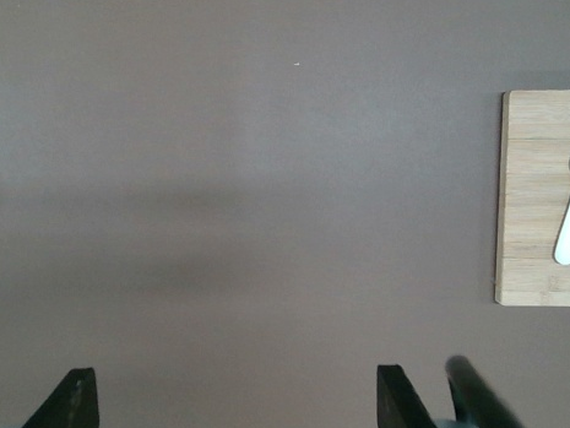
- How far back from the lens is the point at <406, 221>?
- 54.1 centimetres.
- How far from the camera would you say the point at <316, 283> is?
- 54.9 centimetres.
- distance from camera to the point at <113, 135>?
- 52.9 centimetres.
- What's the camera's distance to the point at <448, 126>?
- 52.9 centimetres.
- Estimate how far from the lens the point at <7, 294> is.
- 55.0 centimetres.
- Camera distance of the point at <271, 129>?
- 52.9 centimetres.
- How far is the point at <104, 77> from me, looking through this camera?
- 52.2 centimetres.
